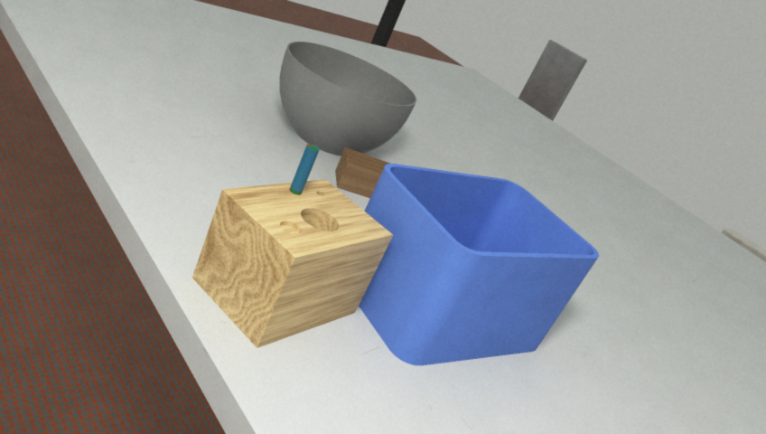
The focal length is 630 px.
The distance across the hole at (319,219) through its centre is 3 centimetres.
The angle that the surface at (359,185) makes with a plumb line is 0°.
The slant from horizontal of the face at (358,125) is 78°.
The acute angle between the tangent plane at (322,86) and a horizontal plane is 89°.
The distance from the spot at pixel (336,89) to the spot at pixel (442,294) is 32 centimetres.
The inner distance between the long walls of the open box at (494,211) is 11 centimetres.
